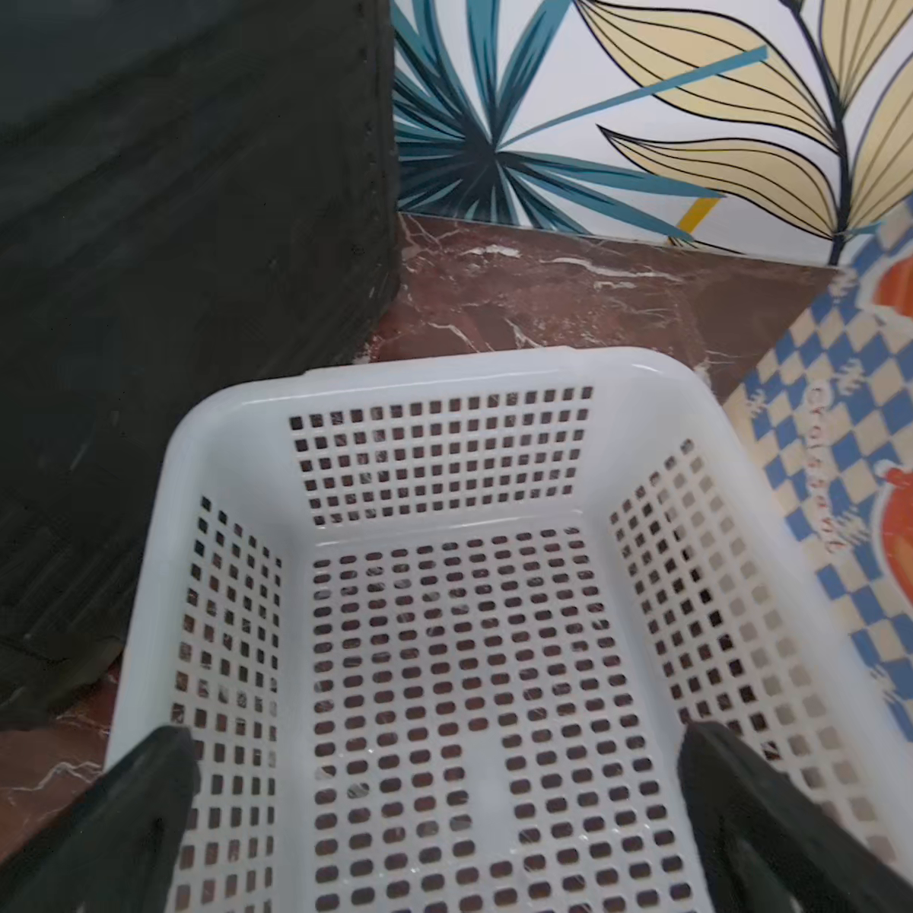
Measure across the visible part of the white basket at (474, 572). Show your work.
True size ≈ 26.9 cm
Opposite edges: (130, 634), (836, 628)
Size in pixels = √((836 − 130)² + (634 − 628)²) = 706 px
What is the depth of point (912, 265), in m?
0.169
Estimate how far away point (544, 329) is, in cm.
43.1
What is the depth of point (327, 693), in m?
0.274
